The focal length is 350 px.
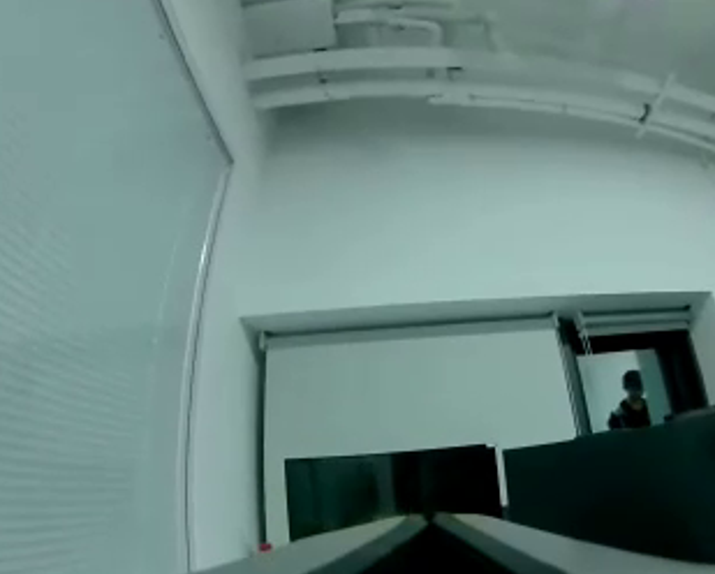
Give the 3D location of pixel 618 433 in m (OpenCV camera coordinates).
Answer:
(0.562, 0.304, 0.579)

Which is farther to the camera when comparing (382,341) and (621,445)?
(382,341)

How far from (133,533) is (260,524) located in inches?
27.32

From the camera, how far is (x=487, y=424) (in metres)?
1.183

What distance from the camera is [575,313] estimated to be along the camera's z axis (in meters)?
1.362

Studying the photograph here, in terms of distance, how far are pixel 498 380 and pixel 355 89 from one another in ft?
4.739

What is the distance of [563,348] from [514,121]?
132.6 centimetres

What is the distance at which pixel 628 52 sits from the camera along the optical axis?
5.322 ft

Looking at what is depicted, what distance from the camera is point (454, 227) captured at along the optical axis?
1467 mm

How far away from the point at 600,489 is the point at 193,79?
1.656m

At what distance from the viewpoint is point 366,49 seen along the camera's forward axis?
4.646 ft

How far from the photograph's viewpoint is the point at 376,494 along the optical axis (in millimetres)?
842

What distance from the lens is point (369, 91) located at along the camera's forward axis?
158.0 cm

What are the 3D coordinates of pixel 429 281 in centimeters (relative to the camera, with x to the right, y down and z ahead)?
(27.7, -2.7, 134.6)

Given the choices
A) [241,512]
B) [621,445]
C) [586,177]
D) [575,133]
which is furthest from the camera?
[575,133]

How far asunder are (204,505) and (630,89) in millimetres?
2594

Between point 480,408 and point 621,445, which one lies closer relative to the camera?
point 621,445

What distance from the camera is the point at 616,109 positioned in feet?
4.853

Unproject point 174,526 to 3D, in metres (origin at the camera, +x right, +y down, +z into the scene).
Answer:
(-0.525, 0.622, 0.777)

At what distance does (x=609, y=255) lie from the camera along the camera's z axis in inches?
51.98

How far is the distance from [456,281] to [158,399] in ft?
3.561

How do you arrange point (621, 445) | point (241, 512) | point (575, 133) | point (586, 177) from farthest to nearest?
1. point (575, 133)
2. point (586, 177)
3. point (241, 512)
4. point (621, 445)

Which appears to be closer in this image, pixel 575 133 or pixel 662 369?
pixel 662 369
